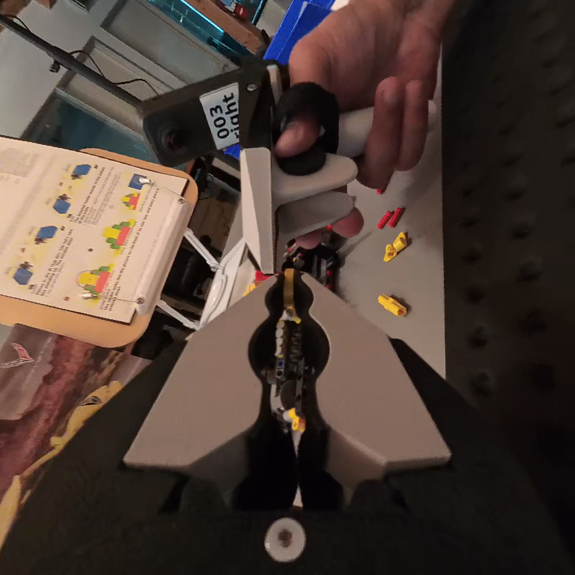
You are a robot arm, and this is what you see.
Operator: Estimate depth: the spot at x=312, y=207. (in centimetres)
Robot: The depth of the spot at x=312, y=207 is 19.5 cm.
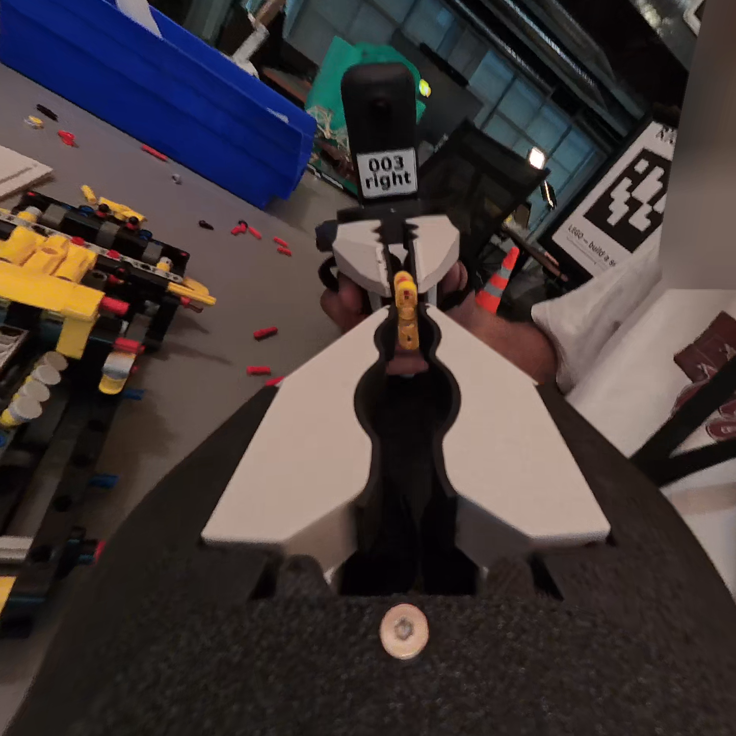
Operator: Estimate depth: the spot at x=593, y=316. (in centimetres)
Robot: The depth of the spot at x=593, y=316 is 39.6 cm.
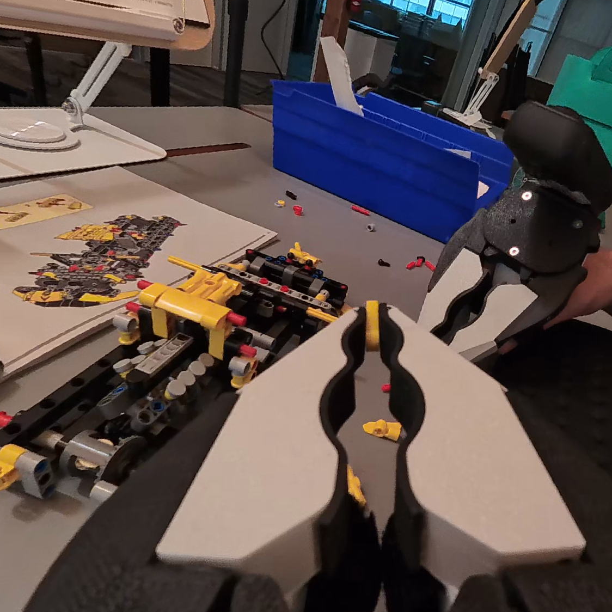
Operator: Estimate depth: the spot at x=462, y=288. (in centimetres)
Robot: The depth of the spot at x=462, y=288 is 29.0 cm.
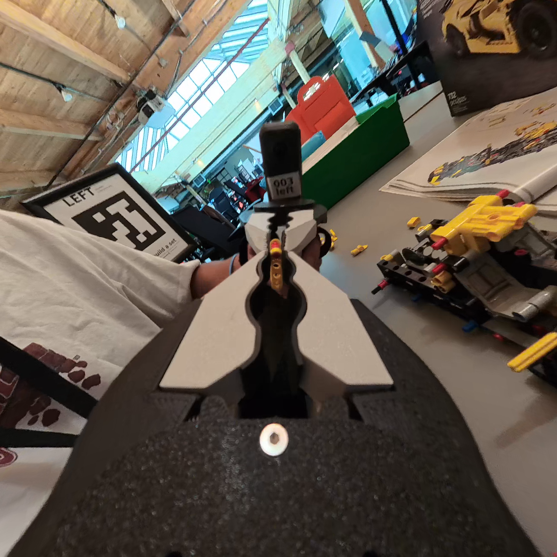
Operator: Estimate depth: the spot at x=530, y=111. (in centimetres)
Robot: The depth of the spot at x=530, y=111 is 29.7 cm.
